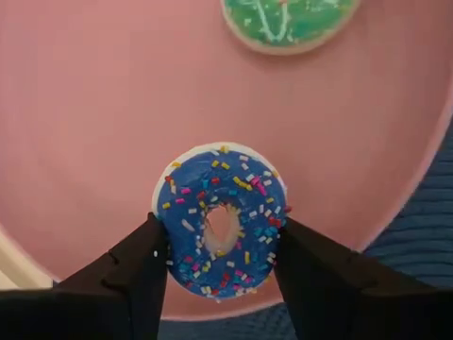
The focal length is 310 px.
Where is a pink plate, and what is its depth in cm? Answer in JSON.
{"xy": [92, 85], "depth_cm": 14.3}
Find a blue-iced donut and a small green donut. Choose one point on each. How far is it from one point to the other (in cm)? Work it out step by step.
Blue-iced donut: pixel (221, 175), depth: about 9.1 cm
Small green donut: pixel (281, 27), depth: about 10.5 cm
Offset in the image plane: about 5.6 cm
Depth offset = 10.5 - 9.1 = 1.4 cm
Straight-line distance = sqrt(offset in the image plane^2 + depth offset^2) = sqrt(5.6^2 + 1.4^2) = 5.8 cm
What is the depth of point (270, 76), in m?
0.120
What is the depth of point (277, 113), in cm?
12.1
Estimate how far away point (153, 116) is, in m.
0.137
